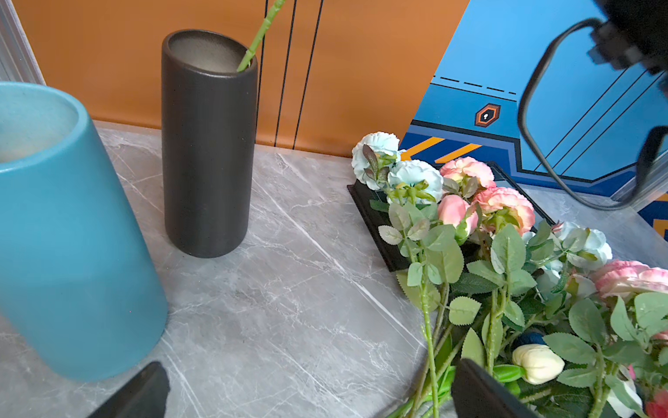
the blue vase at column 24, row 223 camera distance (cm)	12.3
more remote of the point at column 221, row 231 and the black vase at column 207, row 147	point at column 221, row 231
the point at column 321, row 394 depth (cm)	28.7
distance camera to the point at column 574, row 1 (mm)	445
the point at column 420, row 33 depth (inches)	17.5
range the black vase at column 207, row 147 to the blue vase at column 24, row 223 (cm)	13.7
